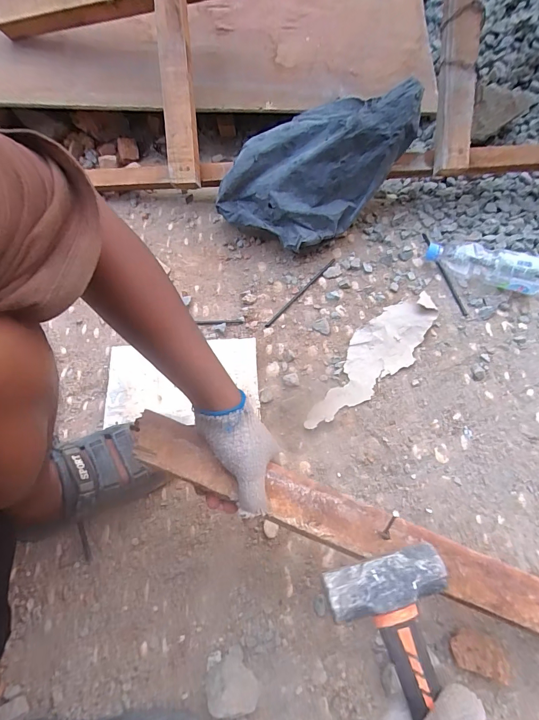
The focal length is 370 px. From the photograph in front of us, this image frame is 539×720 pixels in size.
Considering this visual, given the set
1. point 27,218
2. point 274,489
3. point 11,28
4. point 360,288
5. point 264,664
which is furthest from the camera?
point 11,28

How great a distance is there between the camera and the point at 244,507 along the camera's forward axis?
0.37 m

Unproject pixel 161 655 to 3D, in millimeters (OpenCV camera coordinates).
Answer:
(-141, 387, 478)

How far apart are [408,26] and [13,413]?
122.3 centimetres

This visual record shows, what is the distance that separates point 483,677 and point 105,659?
18.75 inches

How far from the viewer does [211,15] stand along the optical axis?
0.92 m

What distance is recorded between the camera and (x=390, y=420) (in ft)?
1.97

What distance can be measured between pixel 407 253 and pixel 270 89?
1.748 feet

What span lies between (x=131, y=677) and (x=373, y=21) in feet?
4.61

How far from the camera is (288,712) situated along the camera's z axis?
448 mm

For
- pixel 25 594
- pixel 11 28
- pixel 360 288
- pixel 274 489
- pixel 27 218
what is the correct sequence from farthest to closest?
pixel 11 28 → pixel 360 288 → pixel 25 594 → pixel 274 489 → pixel 27 218

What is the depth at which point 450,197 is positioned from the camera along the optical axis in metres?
0.80

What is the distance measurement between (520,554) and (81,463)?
2.051ft

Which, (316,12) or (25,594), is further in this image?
(316,12)

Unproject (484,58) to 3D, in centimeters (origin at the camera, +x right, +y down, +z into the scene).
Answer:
(51.8, -72.4, 87.7)

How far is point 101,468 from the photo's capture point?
531 millimetres

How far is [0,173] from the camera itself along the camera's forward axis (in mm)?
210

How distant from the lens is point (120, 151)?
0.96m

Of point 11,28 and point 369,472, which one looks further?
point 11,28

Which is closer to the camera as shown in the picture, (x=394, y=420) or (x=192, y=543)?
(x=192, y=543)

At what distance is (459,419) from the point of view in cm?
59.4

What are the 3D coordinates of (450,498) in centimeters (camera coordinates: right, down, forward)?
(26.9, 20.6, 54.3)

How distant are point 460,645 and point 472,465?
0.23m
